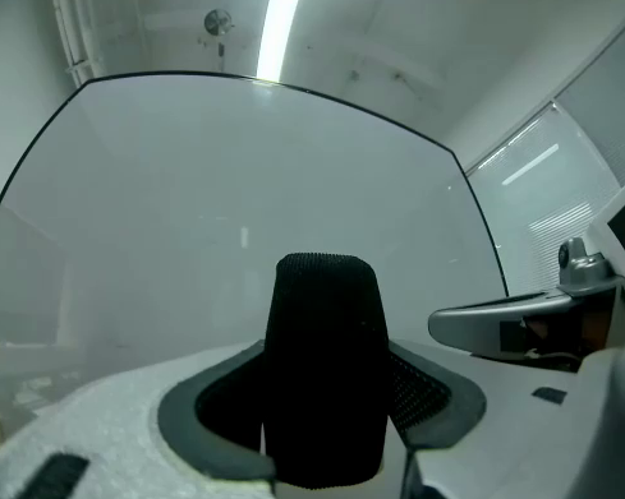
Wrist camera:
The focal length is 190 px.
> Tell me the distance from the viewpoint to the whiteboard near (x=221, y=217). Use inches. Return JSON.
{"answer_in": 8.9}
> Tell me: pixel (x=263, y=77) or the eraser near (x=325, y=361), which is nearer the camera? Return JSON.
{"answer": "eraser near (x=325, y=361)"}
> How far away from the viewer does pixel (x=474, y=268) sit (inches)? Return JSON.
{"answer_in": 14.4}
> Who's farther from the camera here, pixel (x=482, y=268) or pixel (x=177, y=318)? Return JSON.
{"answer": "pixel (x=482, y=268)"}
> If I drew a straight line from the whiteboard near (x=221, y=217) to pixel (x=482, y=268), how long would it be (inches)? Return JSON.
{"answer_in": 22.1}
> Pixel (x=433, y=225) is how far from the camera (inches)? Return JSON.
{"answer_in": 14.2}
